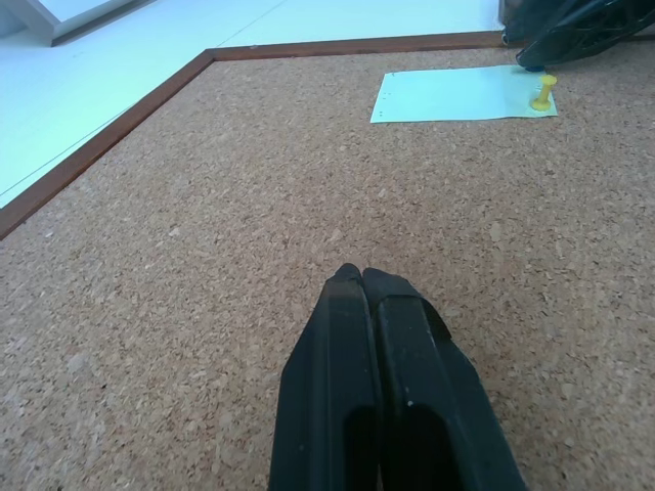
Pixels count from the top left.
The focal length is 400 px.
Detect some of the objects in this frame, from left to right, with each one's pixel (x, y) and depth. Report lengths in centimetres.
cork board: [153, 312], 12.5 cm
light blue paper: [501, 91], 18.3 cm
yellow push pin: [540, 103], 16.9 cm

